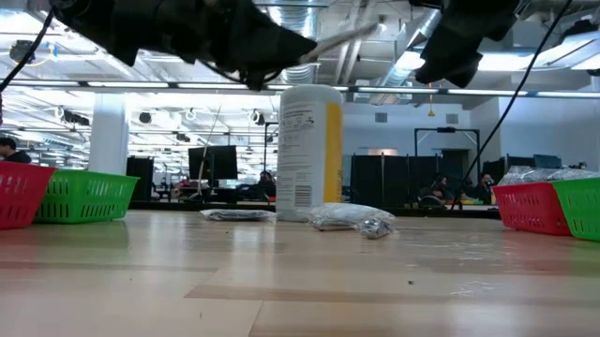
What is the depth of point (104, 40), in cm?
31.8
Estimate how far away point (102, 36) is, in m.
0.335
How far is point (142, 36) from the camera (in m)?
0.306
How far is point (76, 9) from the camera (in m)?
0.307
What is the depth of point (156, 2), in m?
0.296
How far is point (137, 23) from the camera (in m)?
0.300
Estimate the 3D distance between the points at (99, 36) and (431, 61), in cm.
34.4
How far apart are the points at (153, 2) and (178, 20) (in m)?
0.105
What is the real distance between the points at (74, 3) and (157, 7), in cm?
8.4
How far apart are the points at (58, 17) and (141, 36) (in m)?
0.090
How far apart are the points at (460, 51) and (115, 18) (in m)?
0.348
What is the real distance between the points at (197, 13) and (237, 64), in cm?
10.9
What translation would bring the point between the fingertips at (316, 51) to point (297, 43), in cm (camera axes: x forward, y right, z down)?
-1.0, -1.8, -0.4
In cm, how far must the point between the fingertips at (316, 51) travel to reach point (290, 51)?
2.8
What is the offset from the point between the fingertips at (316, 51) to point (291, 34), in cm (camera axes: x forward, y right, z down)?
-1.1, -2.4, -1.2
